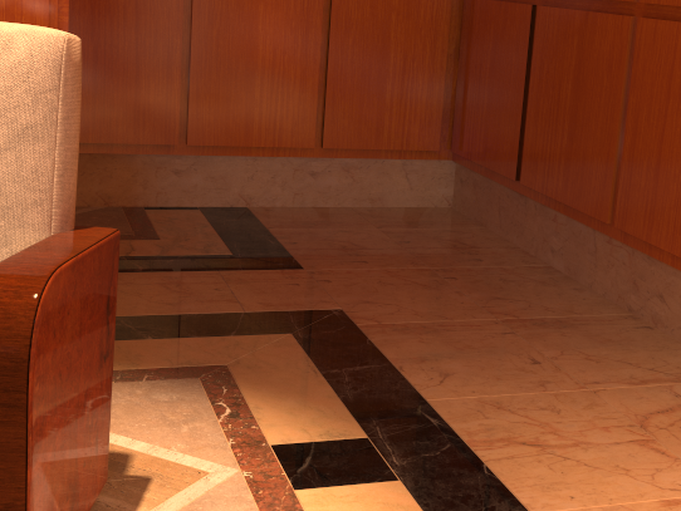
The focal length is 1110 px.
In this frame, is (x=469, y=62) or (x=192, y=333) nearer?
(x=192, y=333)

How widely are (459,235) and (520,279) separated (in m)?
0.71

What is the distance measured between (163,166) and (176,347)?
193cm

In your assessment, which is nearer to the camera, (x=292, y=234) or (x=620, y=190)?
(x=620, y=190)

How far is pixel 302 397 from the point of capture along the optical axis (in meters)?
3.00

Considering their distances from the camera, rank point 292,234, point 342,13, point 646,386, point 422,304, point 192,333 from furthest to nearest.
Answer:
point 342,13
point 292,234
point 422,304
point 192,333
point 646,386

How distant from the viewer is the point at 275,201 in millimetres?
5297

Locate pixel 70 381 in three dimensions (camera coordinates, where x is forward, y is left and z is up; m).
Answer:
(2.03, 0.47, -0.22)

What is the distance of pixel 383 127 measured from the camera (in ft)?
17.4

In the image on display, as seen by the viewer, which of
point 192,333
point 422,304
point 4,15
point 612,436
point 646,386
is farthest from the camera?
point 422,304

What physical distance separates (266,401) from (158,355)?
446 millimetres

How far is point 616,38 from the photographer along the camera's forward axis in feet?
12.8

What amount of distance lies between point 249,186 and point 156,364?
85.1 inches

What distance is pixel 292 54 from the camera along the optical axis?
5089 mm

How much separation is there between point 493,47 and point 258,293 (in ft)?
5.78

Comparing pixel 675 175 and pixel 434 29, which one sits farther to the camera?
pixel 434 29

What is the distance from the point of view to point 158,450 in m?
2.64

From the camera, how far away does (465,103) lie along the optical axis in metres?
5.24

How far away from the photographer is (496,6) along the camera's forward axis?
4878 millimetres

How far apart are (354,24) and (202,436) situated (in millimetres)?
2862

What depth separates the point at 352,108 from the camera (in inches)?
206

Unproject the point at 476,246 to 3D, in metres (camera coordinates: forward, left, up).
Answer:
(4.77, -0.59, 0.04)

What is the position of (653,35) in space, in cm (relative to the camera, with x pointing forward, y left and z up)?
(366, -106, 74)
